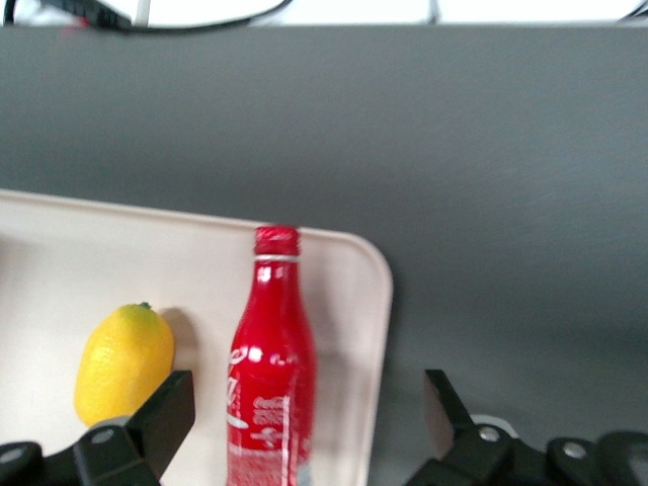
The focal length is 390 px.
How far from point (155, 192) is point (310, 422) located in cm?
20.3

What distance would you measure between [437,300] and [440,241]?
3.9 cm

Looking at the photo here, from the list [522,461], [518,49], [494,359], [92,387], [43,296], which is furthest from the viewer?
[43,296]

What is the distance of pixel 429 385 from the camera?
126 millimetres

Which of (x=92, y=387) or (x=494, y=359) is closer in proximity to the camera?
(x=92, y=387)

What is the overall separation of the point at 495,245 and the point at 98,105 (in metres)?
0.33

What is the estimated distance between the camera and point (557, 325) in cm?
24.6

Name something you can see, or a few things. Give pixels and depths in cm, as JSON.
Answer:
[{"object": "tray", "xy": [344, 295], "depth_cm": 26.6}, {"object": "bottle", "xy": [271, 354], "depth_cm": 21.0}]

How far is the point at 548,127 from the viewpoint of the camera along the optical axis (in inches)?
10.30

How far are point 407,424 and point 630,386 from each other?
0.14 m

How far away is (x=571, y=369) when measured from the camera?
0.24m

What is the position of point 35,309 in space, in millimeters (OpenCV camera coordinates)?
(-228, 51, 301)

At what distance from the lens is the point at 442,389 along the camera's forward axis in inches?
4.78

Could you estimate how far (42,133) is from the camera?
0.32 metres

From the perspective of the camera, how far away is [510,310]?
252 mm

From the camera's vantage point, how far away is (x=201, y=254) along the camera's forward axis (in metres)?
0.29

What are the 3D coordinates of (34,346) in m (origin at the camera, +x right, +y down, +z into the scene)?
(-0.226, 0.079, 0.297)

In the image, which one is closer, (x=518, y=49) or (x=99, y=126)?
(x=518, y=49)
